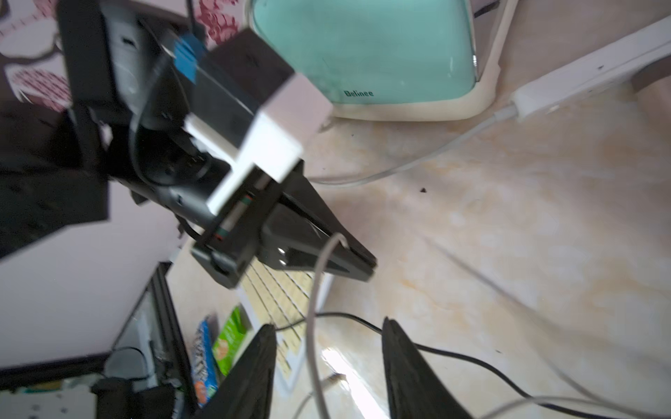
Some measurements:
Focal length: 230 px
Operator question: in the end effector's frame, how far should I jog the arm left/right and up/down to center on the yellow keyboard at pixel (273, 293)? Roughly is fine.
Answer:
The gripper should go 9 cm left and 20 cm down.
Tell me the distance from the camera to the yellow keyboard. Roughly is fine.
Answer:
It's roughly 37 cm from the lens.
